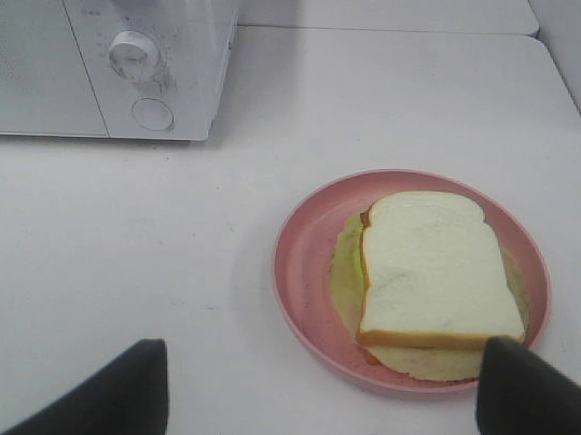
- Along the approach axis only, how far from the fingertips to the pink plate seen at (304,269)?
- Still 29.0 centimeters.
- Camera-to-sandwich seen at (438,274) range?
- It's 37.4 centimeters away.
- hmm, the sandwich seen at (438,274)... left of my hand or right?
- From what I can see, right.
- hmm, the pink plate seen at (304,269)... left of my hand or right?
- Left, as far as I can tell.
